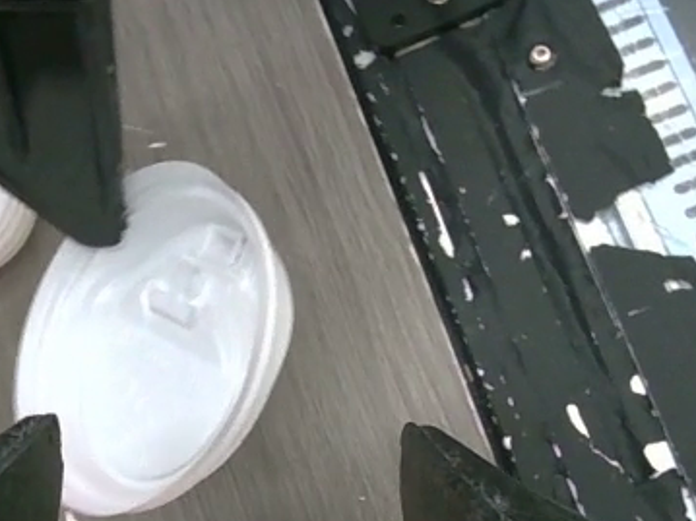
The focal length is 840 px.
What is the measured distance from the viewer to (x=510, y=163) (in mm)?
381

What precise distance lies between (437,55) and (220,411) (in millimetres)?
250

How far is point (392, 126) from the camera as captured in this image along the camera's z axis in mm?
394

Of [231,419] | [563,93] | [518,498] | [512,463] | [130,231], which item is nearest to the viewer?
[518,498]

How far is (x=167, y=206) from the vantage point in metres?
0.23

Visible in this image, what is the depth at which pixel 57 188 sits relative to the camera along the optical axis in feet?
0.71

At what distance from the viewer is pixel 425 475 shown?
0.13 meters

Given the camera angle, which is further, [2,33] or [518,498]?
[2,33]

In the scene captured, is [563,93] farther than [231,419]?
Yes

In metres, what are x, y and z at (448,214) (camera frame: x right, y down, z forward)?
(0.043, -0.020, 0.381)

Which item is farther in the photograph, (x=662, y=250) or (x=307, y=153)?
(x=307, y=153)

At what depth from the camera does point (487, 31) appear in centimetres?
39.4

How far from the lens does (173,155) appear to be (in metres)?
0.41

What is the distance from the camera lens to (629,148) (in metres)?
0.37

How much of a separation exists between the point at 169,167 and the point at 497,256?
187 mm

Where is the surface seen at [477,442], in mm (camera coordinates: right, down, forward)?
(54, 77, 356)

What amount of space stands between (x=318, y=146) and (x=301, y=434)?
0.13m

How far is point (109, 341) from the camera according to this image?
222 mm

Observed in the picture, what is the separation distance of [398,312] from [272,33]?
0.15 metres

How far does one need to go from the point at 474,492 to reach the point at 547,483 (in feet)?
0.85

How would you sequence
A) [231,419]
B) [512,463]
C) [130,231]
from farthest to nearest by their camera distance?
[512,463] → [130,231] → [231,419]

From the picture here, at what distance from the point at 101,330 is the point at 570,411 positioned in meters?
0.21

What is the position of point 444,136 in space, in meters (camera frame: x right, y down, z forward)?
(0.041, -0.054, 0.389)
